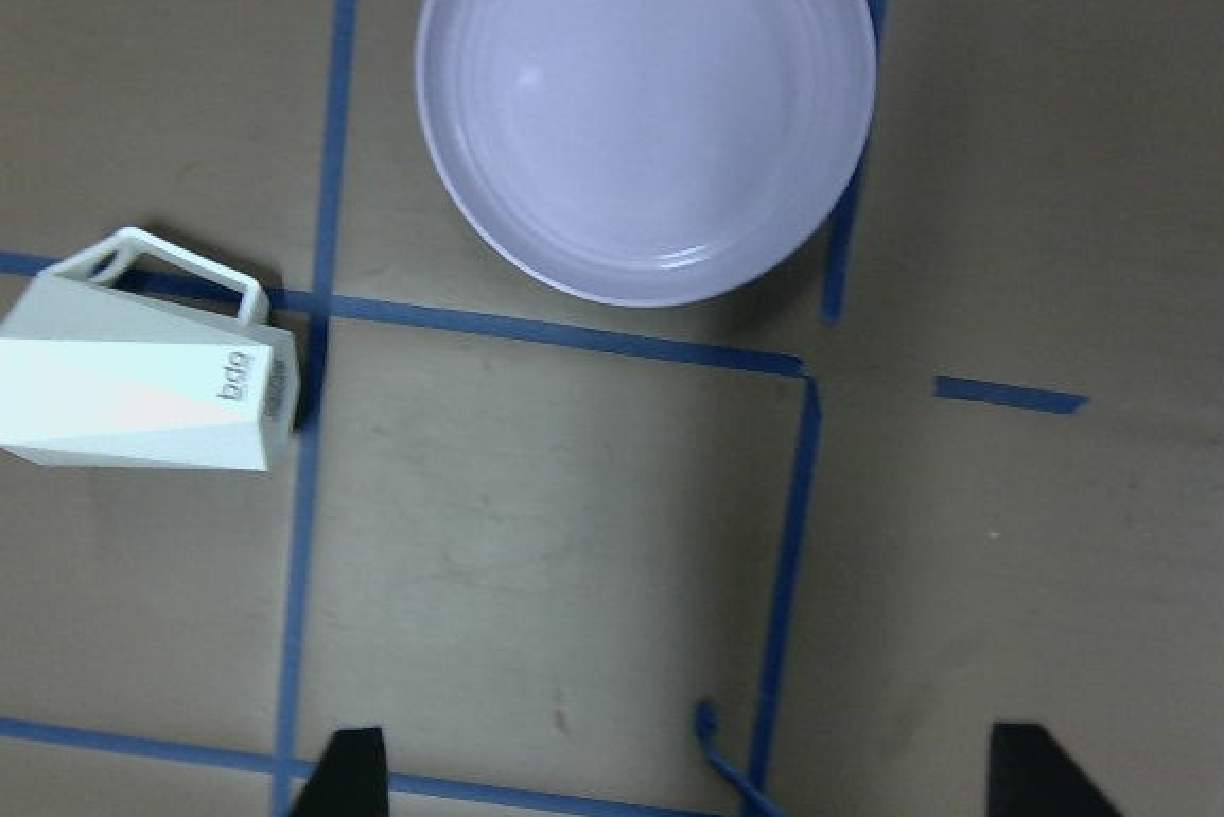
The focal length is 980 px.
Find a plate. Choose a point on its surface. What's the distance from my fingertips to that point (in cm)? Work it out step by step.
Where the fingertips would meet: pixel (692, 735), depth ≈ 16.0 cm
Plate: pixel (645, 66), depth ≈ 44.5 cm
Ahead = object depth - fingertip depth = 44.5 - 16.0 = 28.5 cm
Right of the fingertips ≈ 0.0 cm
Down from the fingertips ≈ -20.0 cm
Straight-line distance = √(ahead² + right² + down²) = √(28.5² + 0.0² + (-20.0)²) = 34.8 cm
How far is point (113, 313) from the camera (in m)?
0.416
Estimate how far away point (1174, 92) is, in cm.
44.8
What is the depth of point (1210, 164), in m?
0.453
